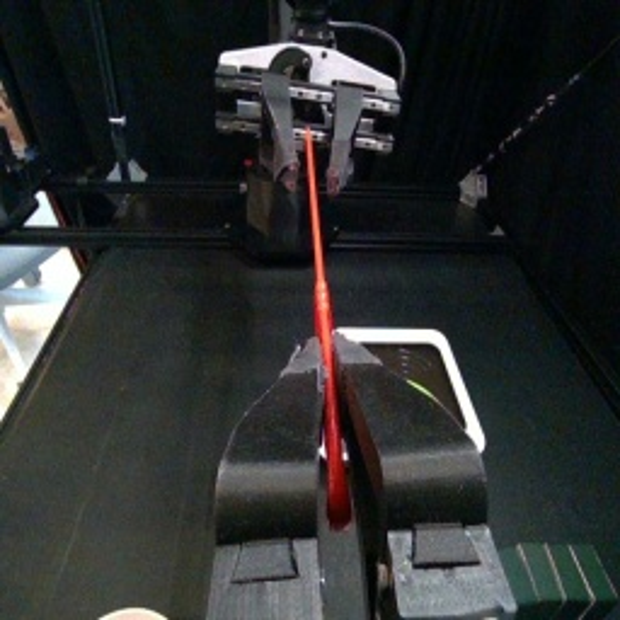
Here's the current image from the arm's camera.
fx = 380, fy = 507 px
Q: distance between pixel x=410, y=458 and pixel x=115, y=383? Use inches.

Around 16.7 in, point to point.

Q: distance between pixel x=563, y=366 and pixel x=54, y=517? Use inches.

Around 22.6 in, point to point.

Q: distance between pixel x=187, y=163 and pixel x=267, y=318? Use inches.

Around 12.9 in, point to point.

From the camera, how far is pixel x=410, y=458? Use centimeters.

7.4 cm or so.

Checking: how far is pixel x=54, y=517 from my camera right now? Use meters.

That's 0.327 m.

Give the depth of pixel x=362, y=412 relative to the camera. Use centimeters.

It's about 9.0 cm away.

